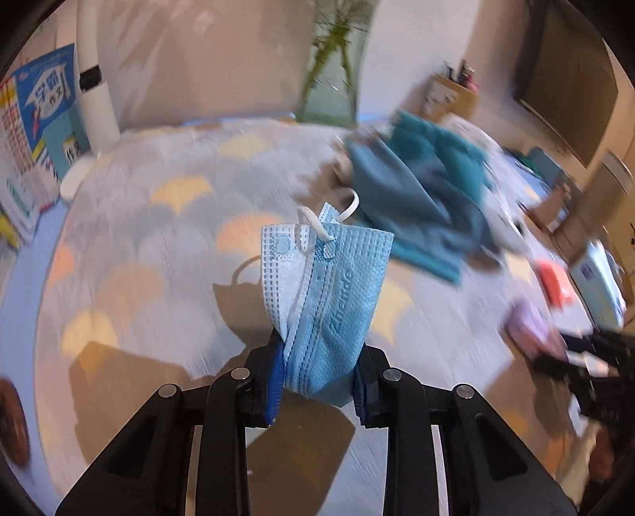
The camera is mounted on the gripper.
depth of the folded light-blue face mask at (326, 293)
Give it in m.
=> about 0.093 metres
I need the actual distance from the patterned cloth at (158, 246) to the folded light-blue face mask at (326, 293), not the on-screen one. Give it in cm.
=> about 13.3 centimetres
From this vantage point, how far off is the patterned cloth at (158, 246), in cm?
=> about 15.1 centimetres
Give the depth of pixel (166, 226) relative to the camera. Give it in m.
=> about 0.163 metres
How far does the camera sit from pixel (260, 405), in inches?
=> about 2.6 inches
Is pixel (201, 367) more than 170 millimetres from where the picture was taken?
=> no
